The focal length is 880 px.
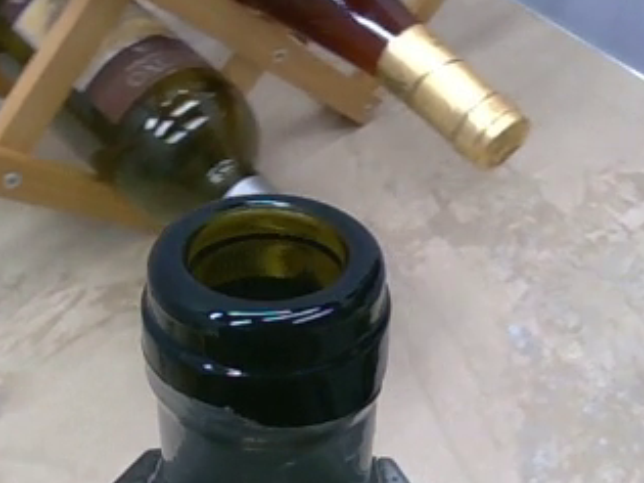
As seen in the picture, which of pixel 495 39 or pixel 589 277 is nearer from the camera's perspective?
pixel 589 277

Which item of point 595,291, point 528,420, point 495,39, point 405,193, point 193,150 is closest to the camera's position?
point 193,150

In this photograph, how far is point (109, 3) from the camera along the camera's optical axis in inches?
14.72

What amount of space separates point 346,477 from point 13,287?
38.0 centimetres

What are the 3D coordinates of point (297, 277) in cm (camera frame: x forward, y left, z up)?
(10.8, 0.3, -0.5)

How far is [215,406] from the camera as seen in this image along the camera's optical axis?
0.096 m

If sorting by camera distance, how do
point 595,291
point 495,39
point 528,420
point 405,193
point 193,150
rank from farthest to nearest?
point 495,39
point 405,193
point 595,291
point 528,420
point 193,150

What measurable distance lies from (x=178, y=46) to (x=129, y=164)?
6.0cm

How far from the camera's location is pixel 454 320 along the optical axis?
465 millimetres

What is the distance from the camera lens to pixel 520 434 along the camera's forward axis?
421 mm

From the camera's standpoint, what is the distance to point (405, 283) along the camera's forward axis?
0.478m

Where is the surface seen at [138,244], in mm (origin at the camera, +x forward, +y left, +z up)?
(477, 99, -2)

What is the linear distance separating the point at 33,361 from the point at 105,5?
0.559 ft

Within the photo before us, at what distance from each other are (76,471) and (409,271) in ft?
0.671

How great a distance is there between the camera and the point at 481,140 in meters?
0.352

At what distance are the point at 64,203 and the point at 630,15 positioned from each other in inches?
18.06

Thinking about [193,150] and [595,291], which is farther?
[595,291]

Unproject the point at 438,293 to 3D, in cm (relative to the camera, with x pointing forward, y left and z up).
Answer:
(47.5, -6.3, -2.9)

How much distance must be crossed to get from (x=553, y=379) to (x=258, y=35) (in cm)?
22.5

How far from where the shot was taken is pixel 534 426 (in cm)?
42.5

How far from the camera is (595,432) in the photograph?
42.6cm

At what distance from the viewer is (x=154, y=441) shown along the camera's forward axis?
15.76 inches

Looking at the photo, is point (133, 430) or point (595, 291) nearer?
point (133, 430)
